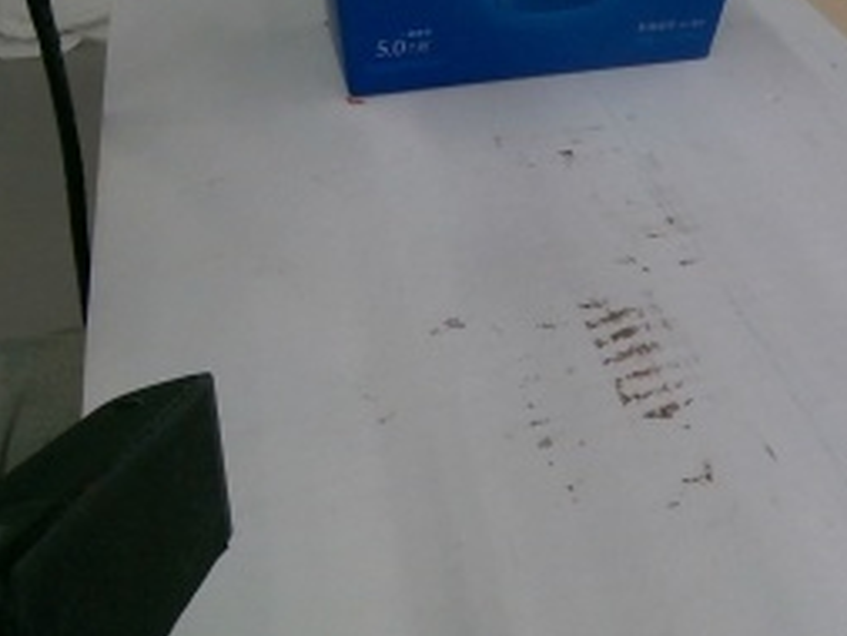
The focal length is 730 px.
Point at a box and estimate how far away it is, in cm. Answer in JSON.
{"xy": [443, 18], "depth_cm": 42.2}
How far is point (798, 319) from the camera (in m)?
0.353
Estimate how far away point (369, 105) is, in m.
0.439
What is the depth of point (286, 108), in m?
0.432
